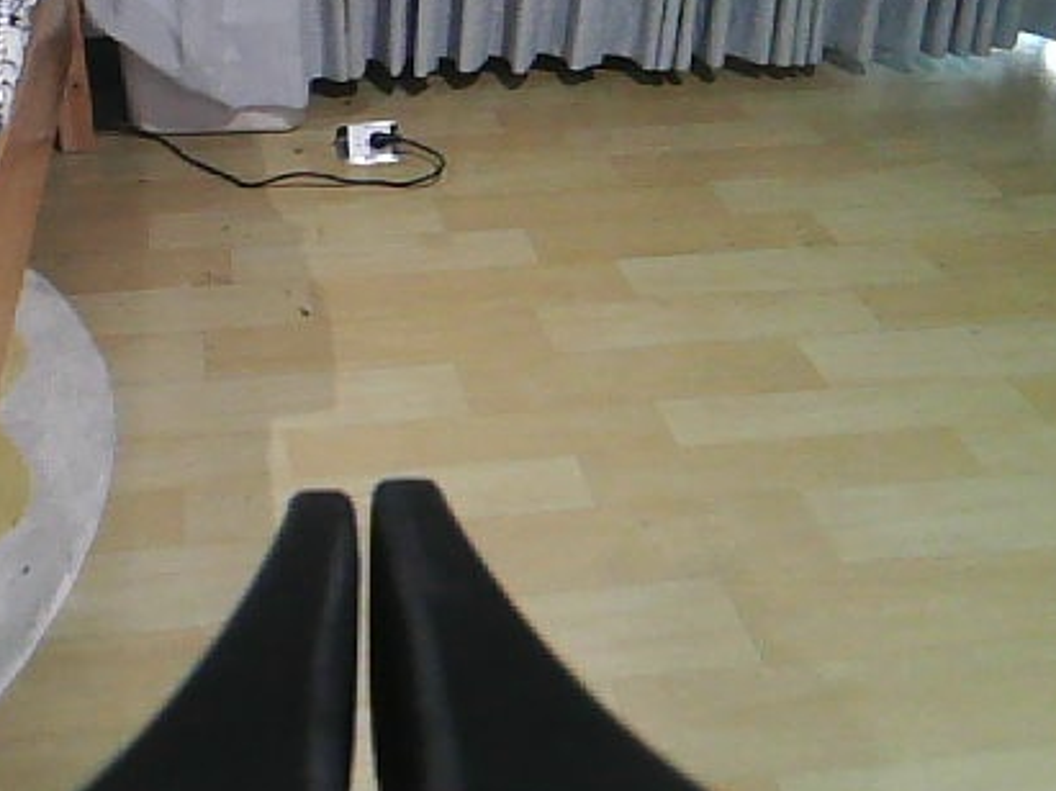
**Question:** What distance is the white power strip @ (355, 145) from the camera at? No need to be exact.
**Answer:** 238 cm

